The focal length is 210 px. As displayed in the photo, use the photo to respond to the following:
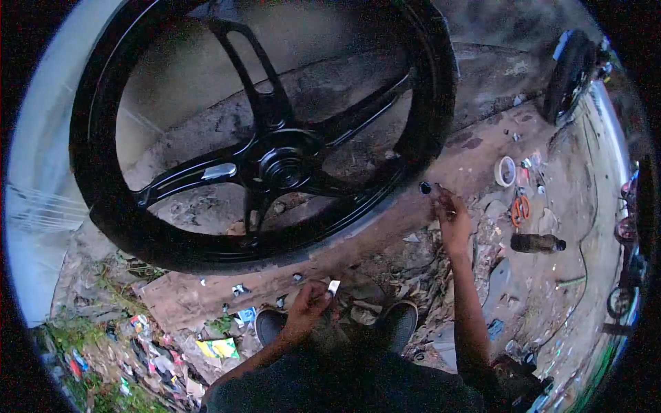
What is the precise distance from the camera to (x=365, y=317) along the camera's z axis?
0.520m

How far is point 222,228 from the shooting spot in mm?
505

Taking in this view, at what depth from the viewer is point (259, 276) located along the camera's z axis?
476 millimetres

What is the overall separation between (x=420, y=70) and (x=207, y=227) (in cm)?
58.1

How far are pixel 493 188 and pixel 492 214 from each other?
8.3cm

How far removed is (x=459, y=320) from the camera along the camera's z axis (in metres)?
0.330

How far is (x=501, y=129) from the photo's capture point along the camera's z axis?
47.8cm

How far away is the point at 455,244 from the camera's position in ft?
1.269

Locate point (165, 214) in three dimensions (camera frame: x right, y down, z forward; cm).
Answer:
(-36.7, 1.5, 36.4)

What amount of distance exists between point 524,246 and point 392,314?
561mm

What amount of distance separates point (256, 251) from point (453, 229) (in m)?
0.417

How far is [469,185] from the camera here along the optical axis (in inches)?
19.72

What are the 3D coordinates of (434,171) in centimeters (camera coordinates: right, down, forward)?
(26.2, -9.3, 48.6)

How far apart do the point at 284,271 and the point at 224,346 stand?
37.3 centimetres

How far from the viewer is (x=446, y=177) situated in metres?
0.484

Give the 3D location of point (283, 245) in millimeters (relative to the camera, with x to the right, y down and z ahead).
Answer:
(-93, 75, 404)

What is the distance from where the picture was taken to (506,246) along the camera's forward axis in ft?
1.715
